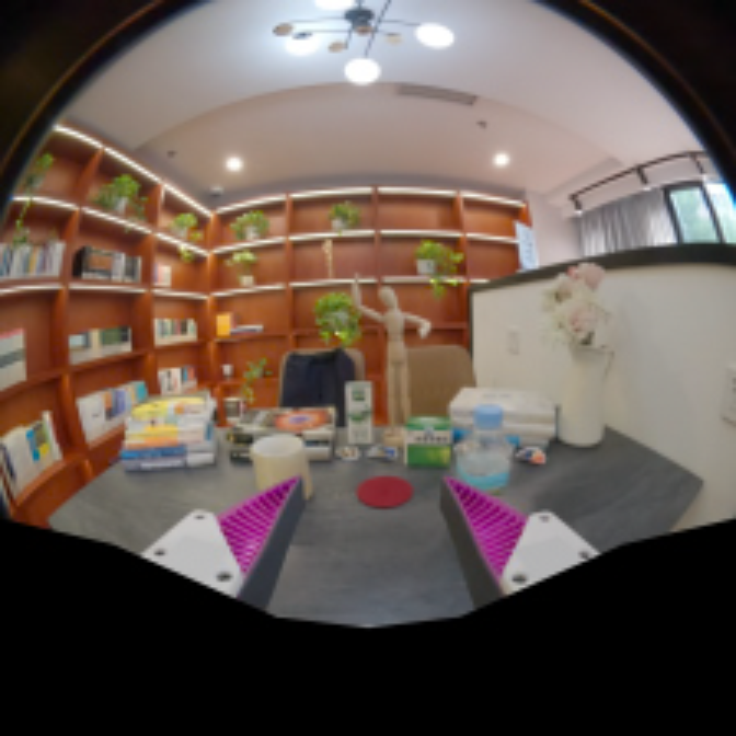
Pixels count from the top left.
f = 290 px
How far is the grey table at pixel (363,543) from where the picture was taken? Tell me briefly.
About 30.4 centimetres.

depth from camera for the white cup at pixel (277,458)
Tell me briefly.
Maybe 36.7 centimetres.

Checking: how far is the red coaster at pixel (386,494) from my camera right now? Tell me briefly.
Approximately 41.2 centimetres.

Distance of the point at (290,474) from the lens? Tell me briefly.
Approximately 37.9 centimetres.

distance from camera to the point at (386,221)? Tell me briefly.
Looks like 251.3 centimetres.

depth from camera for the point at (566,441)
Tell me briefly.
48.9 centimetres from the camera.

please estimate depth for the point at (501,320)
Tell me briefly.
Depth: 117.0 centimetres.

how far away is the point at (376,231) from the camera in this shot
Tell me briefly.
Roughly 239.8 centimetres.

